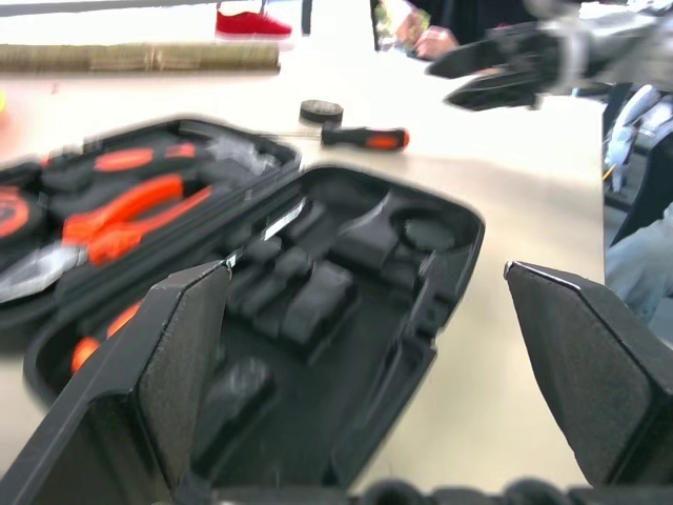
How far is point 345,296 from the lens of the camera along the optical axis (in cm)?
22.1

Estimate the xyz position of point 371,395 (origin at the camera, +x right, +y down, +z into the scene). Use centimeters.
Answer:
(1.6, 6.2, 18.2)

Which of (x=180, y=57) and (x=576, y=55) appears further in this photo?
(x=180, y=57)

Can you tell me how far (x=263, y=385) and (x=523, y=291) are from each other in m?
0.12

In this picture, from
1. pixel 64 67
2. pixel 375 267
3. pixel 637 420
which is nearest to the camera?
pixel 637 420

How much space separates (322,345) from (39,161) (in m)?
0.24

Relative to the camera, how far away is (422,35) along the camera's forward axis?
38.05 inches

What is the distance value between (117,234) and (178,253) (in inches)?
1.54

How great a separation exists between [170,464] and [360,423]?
0.343ft

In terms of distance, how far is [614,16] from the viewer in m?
0.35

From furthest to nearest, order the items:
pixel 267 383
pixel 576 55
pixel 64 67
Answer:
pixel 64 67 → pixel 576 55 → pixel 267 383

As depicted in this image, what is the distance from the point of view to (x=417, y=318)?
0.655 feet

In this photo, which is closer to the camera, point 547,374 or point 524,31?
point 547,374

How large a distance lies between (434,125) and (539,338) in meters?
0.46

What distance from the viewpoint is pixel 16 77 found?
1.655 feet

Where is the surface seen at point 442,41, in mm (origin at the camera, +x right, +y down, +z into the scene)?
(244, -489, 938)

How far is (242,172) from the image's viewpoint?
0.31m

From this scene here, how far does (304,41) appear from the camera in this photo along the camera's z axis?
2.800 feet

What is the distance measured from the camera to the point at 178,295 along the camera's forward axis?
0.07 m

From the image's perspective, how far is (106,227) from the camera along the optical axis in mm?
238

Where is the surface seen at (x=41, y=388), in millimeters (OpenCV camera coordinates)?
(-108, 49, 151)

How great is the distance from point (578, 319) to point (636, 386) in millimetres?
16

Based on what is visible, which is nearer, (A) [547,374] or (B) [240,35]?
(A) [547,374]
